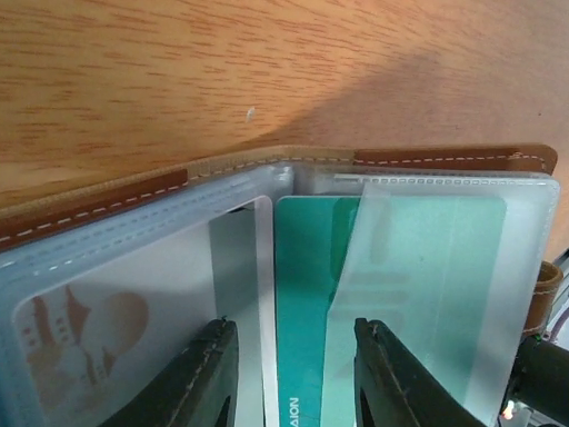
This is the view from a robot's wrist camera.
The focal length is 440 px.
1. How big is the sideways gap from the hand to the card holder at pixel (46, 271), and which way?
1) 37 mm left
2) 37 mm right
1
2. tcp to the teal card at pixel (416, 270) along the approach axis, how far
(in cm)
1.6 cm
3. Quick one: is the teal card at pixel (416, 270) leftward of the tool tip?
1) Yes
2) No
2
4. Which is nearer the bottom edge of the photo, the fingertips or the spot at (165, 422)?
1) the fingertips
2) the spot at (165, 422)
2
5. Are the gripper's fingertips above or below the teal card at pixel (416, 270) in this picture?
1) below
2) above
1
